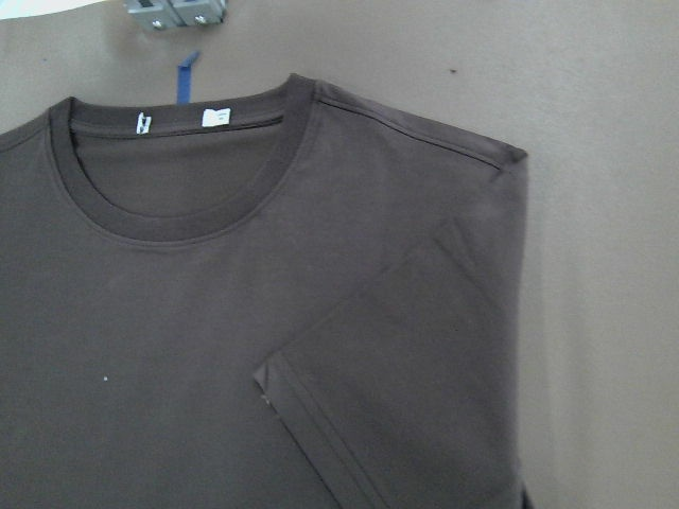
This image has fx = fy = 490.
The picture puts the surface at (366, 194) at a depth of thirty-one centimetres.
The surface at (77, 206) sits thirty-four centimetres from the camera.
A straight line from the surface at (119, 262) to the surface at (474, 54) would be twenty-seven centimetres long.
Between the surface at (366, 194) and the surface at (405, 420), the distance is fourteen centimetres.
